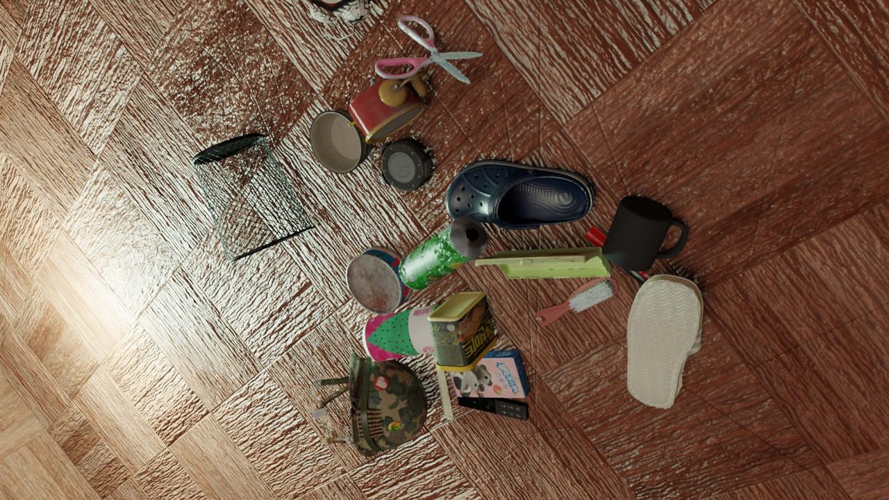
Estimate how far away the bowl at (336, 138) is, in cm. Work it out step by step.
Edge pixels: (318, 114), (353, 169)
Real span across the view ≈ 11.9 cm
Apparent span = √((353 - 318)² + (169 - 114)²) = 65 px
Focal length ≈ 640 px
Distance = focal length · real span / apparent span = 640 · 11.9 / 65 = 117.2 cm
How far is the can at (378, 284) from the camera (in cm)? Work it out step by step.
Edge pixels: (379, 247), (379, 313)
Real span across the view ≈ 13.2 cm
Apparent span = 313 - 247 = 66 px
Distance = focal length · real span / apparent span = 640 · 13.2 / 66 = 128.0 cm
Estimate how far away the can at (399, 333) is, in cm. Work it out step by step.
Edge pixels: (363, 340), (430, 329)
Real span across the view ≈ 13.2 cm
Apparent span = √((430 - 363)² + (340 - 329)²) = 68 px
Distance = focal length · real span / apparent span = 640 · 13.2 / 68 = 124.2 cm
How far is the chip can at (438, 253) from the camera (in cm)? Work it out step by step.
Edge pixels: (400, 277), (484, 227)
Real span across the view ≈ 16.8 cm
Apparent span = √((484 - 400)² + (277 - 227)²) = 98 px
Distance = focal length · real span / apparent span = 640 · 16.8 / 98 = 109.7 cm
